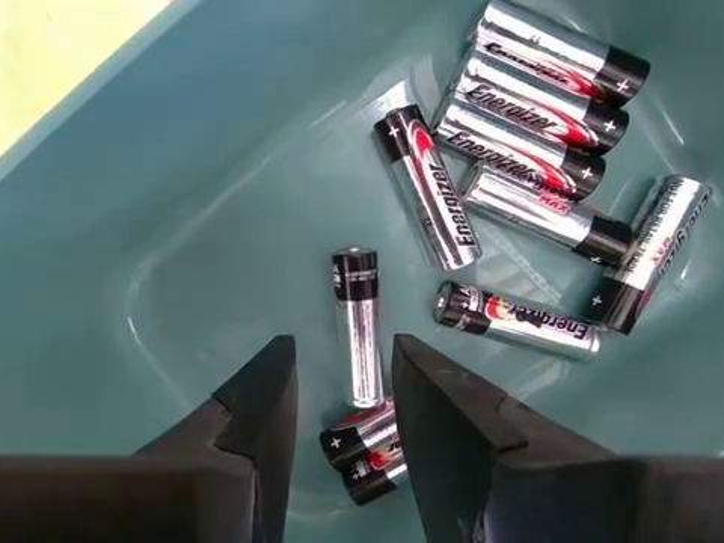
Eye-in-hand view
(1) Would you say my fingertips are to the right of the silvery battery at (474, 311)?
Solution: nope
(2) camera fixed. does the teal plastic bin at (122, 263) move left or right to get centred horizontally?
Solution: right
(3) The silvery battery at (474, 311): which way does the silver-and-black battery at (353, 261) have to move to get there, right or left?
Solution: right
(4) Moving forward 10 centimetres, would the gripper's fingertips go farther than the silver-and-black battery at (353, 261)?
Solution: yep
